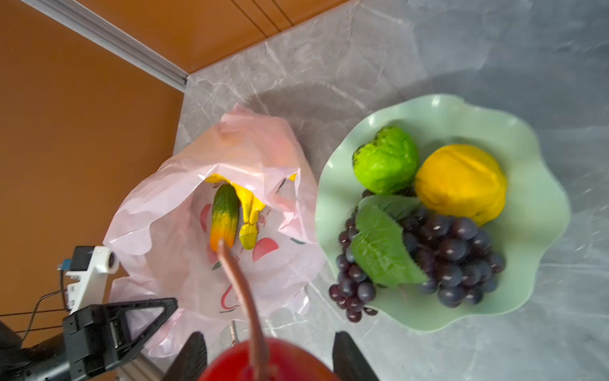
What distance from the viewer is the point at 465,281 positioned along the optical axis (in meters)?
0.238

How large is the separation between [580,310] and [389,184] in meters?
0.188

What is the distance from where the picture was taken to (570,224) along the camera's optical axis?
277 millimetres

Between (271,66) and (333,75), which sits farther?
(271,66)

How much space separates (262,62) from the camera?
0.568 meters

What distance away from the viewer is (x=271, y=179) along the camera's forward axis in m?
0.289

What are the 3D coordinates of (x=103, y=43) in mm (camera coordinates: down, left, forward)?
(-343, 502, 614)

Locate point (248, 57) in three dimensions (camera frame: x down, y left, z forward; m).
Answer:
(-0.284, 0.130, 0.599)

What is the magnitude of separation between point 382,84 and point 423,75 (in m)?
0.054

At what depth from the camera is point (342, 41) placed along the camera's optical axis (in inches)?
18.34

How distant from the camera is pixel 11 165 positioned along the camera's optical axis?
491 mm

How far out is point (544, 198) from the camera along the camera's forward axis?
247 mm

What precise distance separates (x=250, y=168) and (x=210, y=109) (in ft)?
1.459

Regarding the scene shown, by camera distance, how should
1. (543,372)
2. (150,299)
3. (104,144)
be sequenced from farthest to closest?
(104,144)
(150,299)
(543,372)

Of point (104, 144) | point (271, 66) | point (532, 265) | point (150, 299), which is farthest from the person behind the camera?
point (104, 144)

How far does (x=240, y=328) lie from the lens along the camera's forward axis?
0.459m

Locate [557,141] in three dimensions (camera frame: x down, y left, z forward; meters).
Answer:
(-0.045, -0.249, 0.294)

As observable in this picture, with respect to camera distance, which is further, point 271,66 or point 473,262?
point 271,66

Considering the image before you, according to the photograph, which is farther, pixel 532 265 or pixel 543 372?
pixel 543 372

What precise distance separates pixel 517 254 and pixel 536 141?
0.092m

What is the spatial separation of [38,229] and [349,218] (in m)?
0.669

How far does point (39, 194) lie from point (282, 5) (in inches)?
25.28

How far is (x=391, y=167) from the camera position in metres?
0.296
